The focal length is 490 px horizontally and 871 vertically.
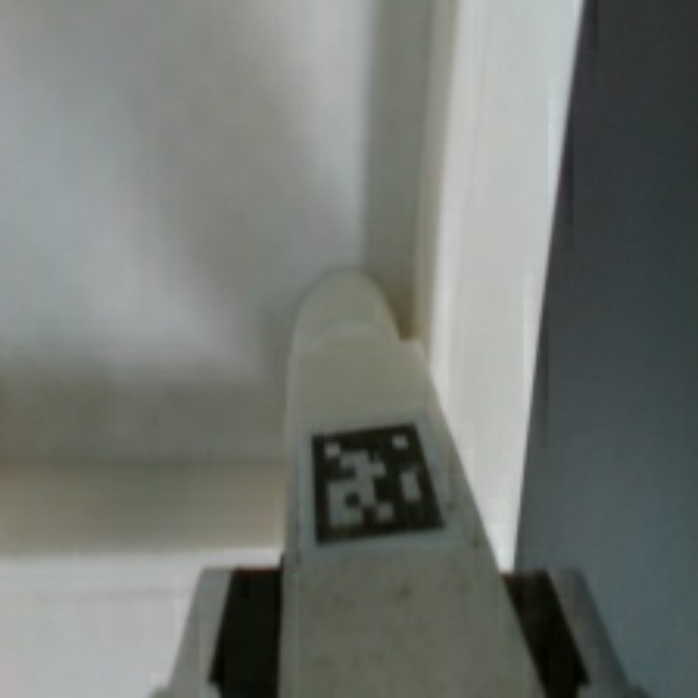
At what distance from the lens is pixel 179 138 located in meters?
0.131

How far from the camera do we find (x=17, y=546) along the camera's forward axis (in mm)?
123

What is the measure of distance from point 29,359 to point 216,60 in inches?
2.79

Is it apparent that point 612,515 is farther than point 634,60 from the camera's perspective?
Yes

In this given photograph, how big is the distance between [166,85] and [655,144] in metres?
0.139

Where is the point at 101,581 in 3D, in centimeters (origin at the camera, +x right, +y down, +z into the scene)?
(-6.4, 3.4, 12.5)

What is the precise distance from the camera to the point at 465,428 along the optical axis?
4.95 inches

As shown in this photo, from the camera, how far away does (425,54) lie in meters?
0.132

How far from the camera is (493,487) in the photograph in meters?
0.130

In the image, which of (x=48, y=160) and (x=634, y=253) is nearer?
(x=48, y=160)

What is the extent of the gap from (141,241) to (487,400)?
95 mm

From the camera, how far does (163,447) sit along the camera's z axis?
0.145 metres

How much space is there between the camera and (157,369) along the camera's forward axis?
0.142m

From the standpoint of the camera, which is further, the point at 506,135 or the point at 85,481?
the point at 85,481

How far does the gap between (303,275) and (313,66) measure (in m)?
0.032

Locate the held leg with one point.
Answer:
[369,437]

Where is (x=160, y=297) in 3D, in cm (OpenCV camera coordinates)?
(-5.4, -0.7, 13.8)

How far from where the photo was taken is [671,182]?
0.148 m
